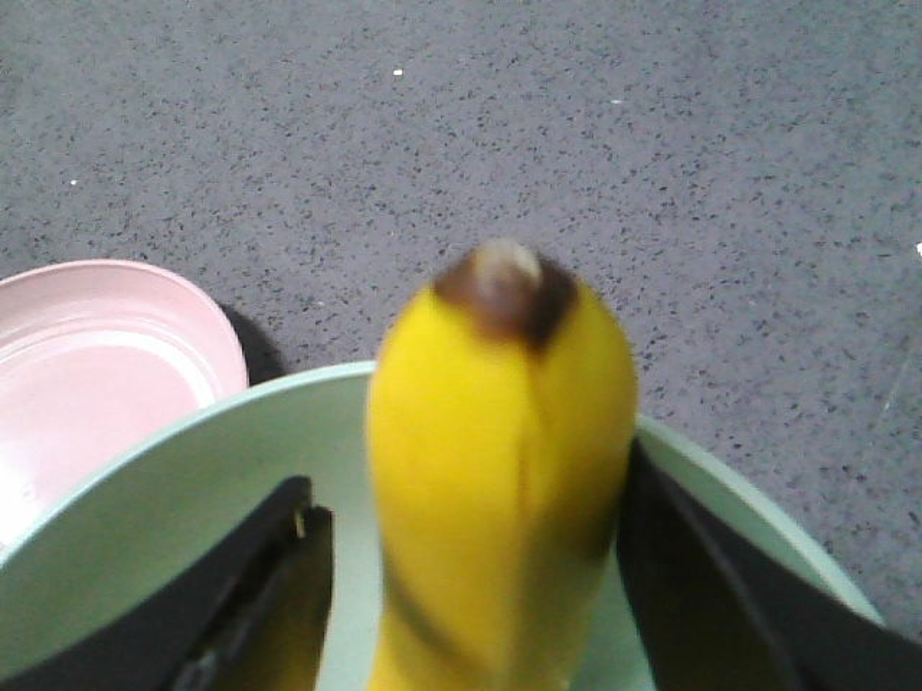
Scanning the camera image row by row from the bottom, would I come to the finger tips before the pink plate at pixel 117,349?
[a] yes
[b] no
[a]
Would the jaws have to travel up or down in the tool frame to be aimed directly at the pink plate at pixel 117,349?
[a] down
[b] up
[a]
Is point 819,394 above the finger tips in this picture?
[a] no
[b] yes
[b]
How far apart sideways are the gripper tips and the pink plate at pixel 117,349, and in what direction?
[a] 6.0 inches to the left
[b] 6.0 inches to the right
[a]
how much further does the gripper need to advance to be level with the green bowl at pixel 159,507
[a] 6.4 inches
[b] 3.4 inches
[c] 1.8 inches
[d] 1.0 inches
[c]
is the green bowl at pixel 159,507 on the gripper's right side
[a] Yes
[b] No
[b]
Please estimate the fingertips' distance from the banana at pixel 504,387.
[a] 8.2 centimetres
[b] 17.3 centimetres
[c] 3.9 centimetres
[c]
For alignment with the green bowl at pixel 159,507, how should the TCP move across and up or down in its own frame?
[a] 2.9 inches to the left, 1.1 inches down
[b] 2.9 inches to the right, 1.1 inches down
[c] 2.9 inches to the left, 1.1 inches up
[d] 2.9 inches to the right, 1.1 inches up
[a]
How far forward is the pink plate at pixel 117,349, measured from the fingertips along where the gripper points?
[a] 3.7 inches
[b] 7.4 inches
[b]
